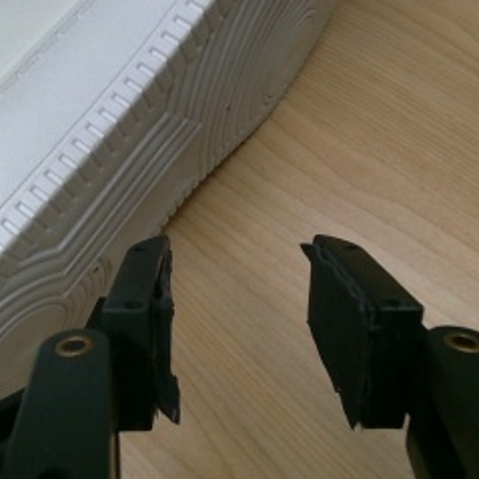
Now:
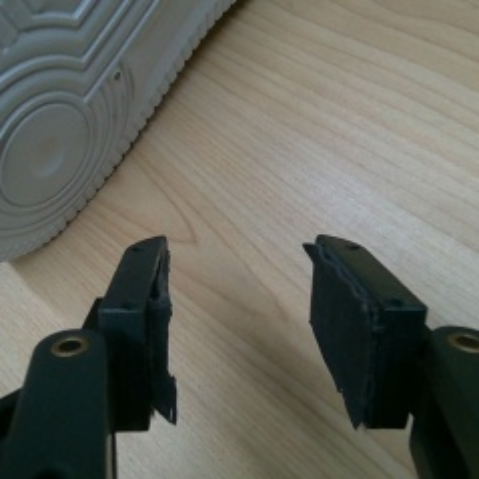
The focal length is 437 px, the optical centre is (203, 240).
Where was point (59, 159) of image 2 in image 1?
[37, 342]
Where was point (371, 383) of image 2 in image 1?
on the gripper
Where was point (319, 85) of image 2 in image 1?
[283, 253]
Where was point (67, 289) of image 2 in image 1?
hidden
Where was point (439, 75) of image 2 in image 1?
[390, 254]
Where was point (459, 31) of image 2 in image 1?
[410, 211]
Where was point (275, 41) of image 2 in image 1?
[246, 204]
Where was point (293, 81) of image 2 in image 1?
[260, 246]
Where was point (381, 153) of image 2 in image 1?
hidden
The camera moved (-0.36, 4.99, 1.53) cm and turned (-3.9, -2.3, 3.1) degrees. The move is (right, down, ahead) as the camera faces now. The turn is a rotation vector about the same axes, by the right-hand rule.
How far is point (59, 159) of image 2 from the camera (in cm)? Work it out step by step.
Same point in image 1: (37, 342)
Lens distortion: small
Corrected for the turn = (37, 342) rotated by (3.9, 2.3, -3.1) degrees = (64, 318)
Disparity in y = 318 - 159 = 159 px
Pixels from centre = 318 - 240 = 78 px
Depth = (focal length · move down - pixels from centre · move ahead) / disparity = (437 · 4.99 - 78 · 1.53) / 159 = (2180.63 - 119.34) / 159 = 2061.29 / 159 = 13.0 cm
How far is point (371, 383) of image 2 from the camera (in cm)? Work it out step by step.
Same point in image 1: it moves with the camera, so can't triangulate
Depth by eye ≈ 7.1 cm
